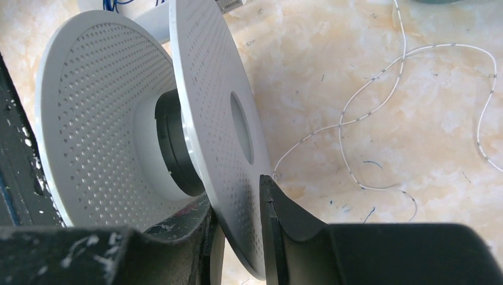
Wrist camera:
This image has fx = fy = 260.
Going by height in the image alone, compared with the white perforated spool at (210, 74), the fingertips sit lower.
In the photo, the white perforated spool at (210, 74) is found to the left of the gripper.
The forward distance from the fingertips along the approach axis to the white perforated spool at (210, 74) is 1.1 inches.
